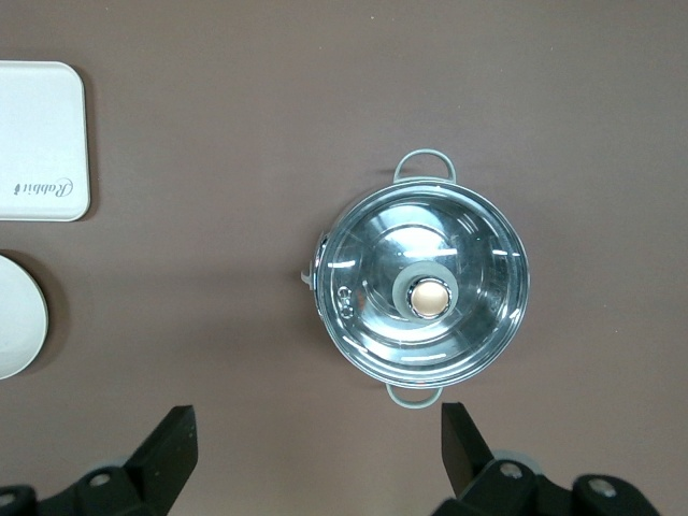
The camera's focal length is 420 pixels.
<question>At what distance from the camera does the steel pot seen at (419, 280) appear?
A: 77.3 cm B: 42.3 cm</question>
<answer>B</answer>
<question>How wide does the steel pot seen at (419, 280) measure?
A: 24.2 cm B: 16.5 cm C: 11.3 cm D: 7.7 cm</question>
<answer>A</answer>
